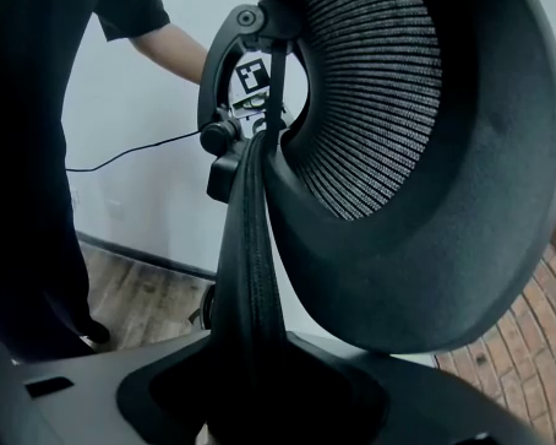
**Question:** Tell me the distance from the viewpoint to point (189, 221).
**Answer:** About 88.5 cm.

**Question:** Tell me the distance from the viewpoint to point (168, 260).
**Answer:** About 100.5 cm.

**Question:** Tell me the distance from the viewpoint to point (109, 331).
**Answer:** About 62.4 cm.

